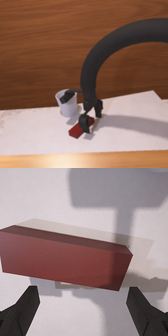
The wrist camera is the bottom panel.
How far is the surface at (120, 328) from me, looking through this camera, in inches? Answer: 6.5 inches.
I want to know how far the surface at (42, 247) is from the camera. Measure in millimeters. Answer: 94 millimeters, roughly.
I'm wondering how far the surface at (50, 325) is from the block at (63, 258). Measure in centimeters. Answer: 13.1 centimeters or so.
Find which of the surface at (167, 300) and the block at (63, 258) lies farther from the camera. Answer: The surface at (167, 300) is further away.
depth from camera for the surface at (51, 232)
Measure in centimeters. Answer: I'd say 10.9 centimeters.
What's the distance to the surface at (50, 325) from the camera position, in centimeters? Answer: That's 17.0 centimeters.
